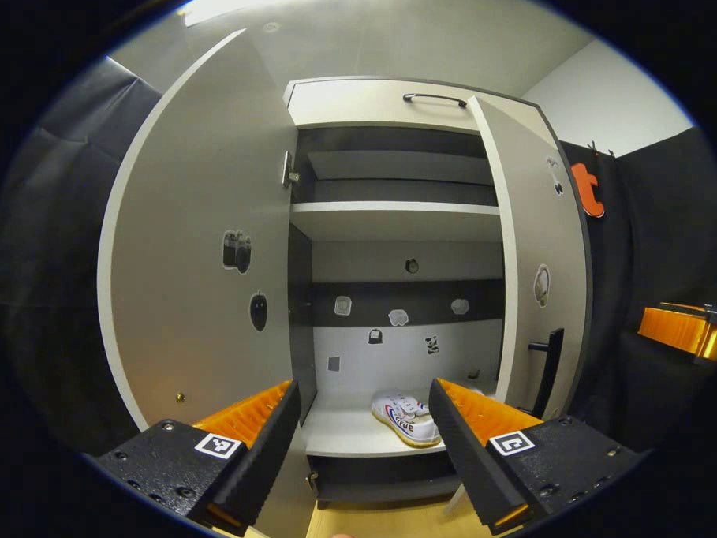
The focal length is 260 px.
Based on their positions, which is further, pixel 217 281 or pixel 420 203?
pixel 420 203

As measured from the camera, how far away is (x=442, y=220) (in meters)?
0.404

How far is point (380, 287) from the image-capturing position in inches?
22.98

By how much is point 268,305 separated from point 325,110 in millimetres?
376

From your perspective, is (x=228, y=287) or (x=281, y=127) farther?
(x=281, y=127)

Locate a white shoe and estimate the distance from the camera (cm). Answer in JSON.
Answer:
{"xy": [403, 416], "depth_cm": 38.0}

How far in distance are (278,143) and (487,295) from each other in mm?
587

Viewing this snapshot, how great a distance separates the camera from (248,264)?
20.9 centimetres

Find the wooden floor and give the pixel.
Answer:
(395, 528)

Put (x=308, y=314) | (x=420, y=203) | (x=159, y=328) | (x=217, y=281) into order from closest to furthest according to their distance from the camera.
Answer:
(x=159, y=328), (x=217, y=281), (x=420, y=203), (x=308, y=314)

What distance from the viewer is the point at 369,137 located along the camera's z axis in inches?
15.93

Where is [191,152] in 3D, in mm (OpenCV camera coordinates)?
(-102, -80, 113)

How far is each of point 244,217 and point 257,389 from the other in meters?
0.177

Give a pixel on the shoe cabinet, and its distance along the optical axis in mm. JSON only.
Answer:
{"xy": [403, 103], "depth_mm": 361}

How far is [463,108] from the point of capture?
0.361 m

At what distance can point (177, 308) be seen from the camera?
0.110 metres

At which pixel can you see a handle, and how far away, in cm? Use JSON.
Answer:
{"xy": [435, 98], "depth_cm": 36.3}

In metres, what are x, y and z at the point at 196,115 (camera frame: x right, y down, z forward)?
(-0.103, -0.110, 0.105)

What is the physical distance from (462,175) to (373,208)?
1.231 feet

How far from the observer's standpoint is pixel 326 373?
574 mm

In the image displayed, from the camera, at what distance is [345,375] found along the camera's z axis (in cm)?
57.4
